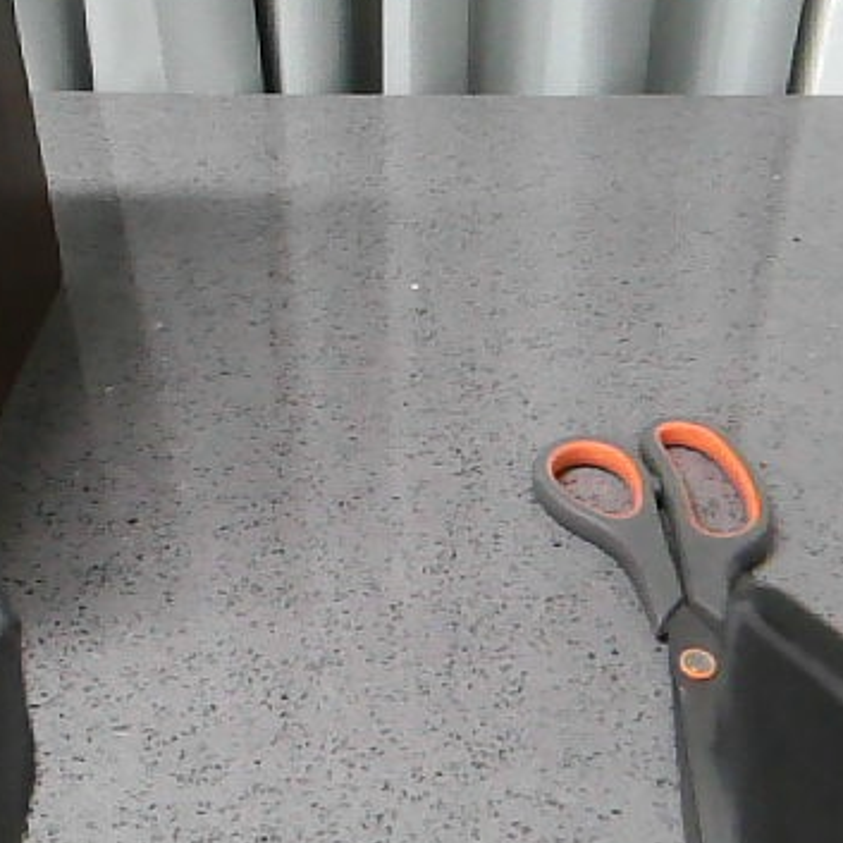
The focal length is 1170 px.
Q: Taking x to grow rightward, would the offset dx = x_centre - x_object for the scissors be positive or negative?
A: negative
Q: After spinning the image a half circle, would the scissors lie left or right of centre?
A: left
